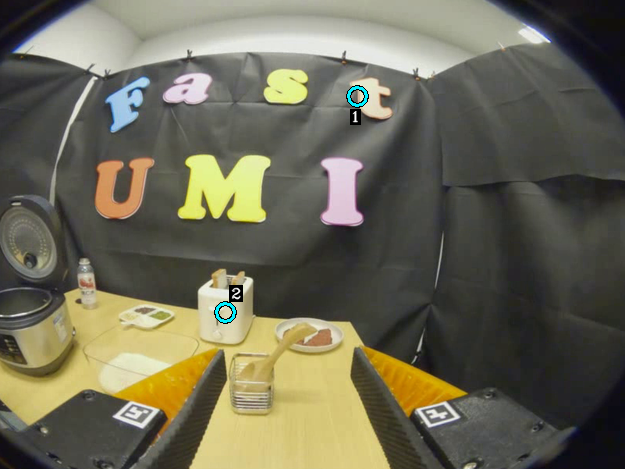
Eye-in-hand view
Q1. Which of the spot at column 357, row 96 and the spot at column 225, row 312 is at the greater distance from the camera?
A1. The spot at column 357, row 96.

